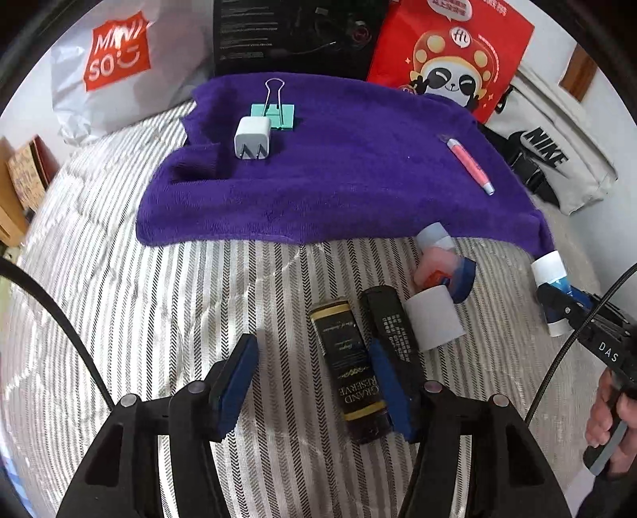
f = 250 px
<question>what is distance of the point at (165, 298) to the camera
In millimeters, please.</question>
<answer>About 125 millimeters from the camera.</answer>
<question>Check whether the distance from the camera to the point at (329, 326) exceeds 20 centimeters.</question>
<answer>no</answer>
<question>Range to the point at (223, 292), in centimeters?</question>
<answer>Estimated at 13.2 centimeters.</answer>
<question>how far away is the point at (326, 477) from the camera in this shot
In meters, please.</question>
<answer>Roughly 0.094 meters.</answer>
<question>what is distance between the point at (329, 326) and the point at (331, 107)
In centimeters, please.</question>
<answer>24.4 centimeters</answer>
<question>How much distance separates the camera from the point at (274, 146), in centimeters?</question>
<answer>18.6 centimeters from the camera.</answer>
